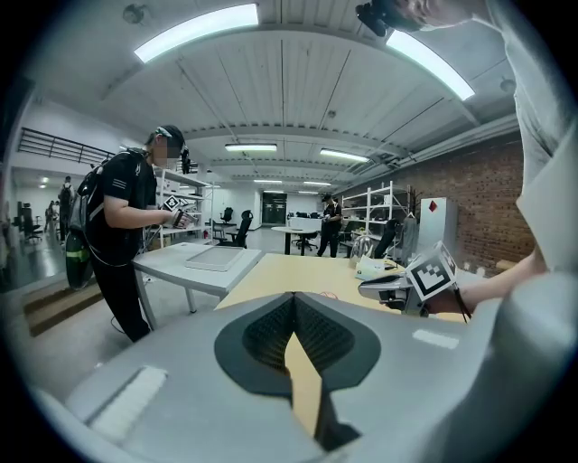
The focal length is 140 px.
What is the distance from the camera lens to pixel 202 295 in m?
1.511

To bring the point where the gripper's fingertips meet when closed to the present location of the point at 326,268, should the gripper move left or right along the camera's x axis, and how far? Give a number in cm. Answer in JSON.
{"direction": "right", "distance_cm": 20.6}

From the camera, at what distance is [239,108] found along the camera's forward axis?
1830 millimetres

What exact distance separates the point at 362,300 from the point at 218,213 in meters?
5.814

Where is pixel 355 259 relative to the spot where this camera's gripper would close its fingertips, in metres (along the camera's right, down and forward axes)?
(0.395, 0.148, 0.686)

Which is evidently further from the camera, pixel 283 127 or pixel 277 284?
pixel 283 127

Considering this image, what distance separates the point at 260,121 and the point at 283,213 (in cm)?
362.9

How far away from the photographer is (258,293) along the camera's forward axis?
49.9 centimetres

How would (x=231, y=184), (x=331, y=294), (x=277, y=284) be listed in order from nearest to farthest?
(x=331, y=294) → (x=277, y=284) → (x=231, y=184)

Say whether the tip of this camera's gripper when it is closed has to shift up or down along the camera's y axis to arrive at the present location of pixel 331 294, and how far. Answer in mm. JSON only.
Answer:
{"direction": "down", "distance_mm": 223}

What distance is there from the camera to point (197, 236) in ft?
12.352

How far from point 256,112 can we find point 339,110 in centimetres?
142.0

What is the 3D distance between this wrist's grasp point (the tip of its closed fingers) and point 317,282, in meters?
0.556

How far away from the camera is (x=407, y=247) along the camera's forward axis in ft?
7.303

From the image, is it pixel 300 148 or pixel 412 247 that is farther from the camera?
pixel 300 148

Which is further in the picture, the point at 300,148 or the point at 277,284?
the point at 300,148

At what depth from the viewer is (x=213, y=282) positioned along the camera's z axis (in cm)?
52.4

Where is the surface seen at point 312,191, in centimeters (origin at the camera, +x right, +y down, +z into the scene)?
(82.9, -141.4, 524.8)

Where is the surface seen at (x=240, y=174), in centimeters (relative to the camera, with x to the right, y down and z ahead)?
(-197.2, -207.6, 496.6)

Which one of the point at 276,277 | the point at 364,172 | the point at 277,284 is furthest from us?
the point at 364,172

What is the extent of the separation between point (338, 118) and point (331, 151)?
0.733 m

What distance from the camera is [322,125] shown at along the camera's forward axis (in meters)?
2.263

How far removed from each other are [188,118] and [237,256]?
2998 millimetres

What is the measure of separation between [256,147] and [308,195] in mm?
3228

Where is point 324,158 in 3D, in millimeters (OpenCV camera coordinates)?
(1031, -2097, 3864)

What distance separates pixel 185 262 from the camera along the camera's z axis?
0.626 metres

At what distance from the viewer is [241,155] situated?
3796mm
